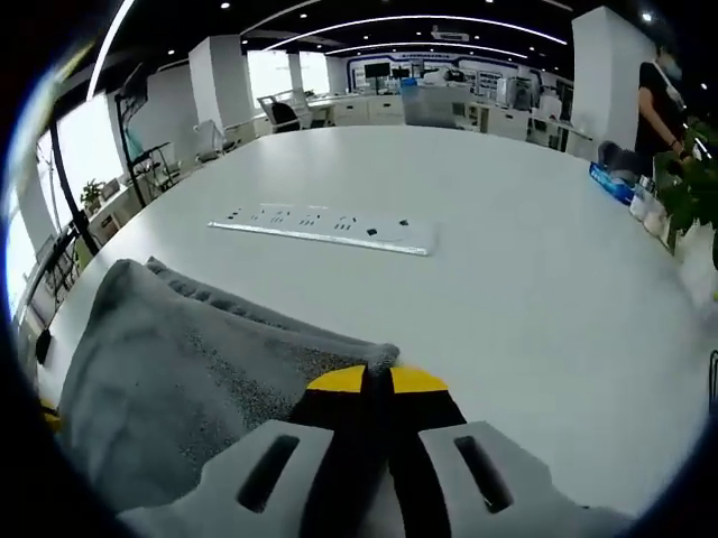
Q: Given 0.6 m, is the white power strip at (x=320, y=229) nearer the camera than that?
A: yes
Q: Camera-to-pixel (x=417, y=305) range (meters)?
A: 0.156
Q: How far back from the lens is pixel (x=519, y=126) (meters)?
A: 1.624
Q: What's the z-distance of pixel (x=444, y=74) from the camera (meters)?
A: 3.969
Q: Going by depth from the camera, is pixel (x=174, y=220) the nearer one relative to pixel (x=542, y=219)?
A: no
